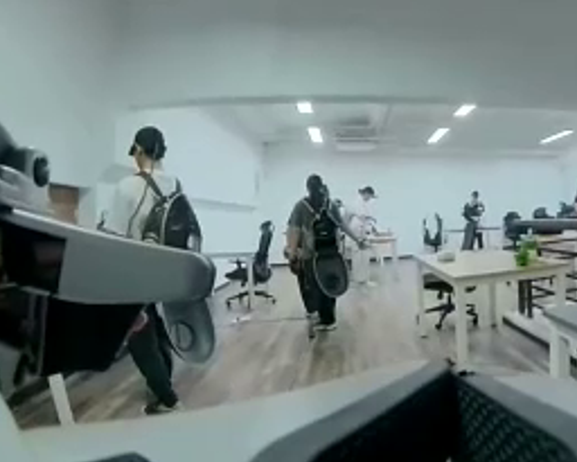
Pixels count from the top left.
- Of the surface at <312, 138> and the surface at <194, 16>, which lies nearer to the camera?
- the surface at <194, 16>
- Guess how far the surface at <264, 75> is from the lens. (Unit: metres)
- 2.76 m
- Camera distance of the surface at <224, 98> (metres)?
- 2.85 m
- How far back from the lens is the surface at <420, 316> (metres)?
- 3.06 m
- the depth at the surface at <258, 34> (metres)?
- 2.76 m
